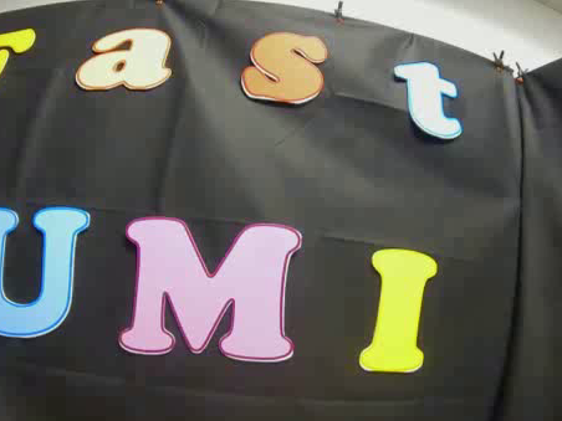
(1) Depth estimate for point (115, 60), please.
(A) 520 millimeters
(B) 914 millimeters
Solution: B
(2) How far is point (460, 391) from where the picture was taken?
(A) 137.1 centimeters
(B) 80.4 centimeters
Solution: B
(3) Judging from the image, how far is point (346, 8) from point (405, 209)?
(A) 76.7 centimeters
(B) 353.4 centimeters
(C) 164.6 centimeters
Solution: A
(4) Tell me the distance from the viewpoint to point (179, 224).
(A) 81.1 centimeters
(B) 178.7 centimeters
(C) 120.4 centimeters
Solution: A
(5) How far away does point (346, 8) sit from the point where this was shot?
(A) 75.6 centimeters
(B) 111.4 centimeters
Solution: B
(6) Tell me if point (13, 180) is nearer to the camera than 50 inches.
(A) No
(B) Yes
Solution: B
